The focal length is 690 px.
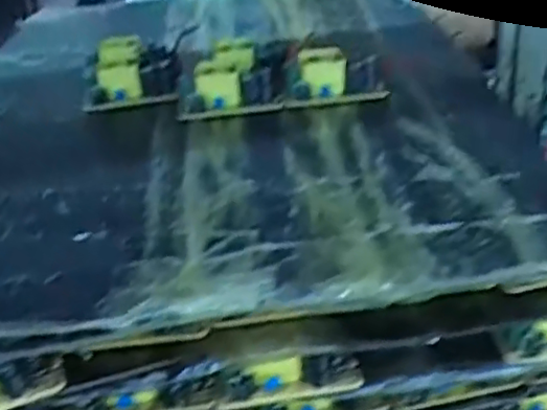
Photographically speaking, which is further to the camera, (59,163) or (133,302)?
(59,163)

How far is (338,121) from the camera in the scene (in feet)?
1.309

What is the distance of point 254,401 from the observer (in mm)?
303

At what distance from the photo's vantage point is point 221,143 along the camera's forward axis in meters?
0.394

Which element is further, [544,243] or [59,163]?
[59,163]

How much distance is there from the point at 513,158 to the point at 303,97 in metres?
0.135

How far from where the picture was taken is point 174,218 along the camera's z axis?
32.8 centimetres

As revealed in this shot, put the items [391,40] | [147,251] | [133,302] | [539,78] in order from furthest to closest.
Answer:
[539,78]
[391,40]
[147,251]
[133,302]

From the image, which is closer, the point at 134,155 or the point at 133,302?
the point at 133,302

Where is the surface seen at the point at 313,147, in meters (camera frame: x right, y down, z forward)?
(0.022, -0.031, 0.377)

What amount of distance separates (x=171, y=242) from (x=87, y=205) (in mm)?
58

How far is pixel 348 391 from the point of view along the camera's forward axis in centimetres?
30.3

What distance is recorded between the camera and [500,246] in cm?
28.3

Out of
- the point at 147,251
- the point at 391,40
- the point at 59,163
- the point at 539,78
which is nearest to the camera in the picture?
the point at 147,251

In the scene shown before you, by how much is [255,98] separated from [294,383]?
18.9 cm

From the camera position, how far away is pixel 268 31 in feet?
1.855

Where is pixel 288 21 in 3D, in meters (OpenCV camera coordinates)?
(0.012, -0.155, 0.582)

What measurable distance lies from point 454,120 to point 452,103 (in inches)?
0.88

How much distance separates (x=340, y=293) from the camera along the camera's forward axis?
27.0cm

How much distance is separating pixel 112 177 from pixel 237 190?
74mm

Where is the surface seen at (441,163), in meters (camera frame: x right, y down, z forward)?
(0.086, -0.021, 0.349)

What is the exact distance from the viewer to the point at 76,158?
1.297 ft

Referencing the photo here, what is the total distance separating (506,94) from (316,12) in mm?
217
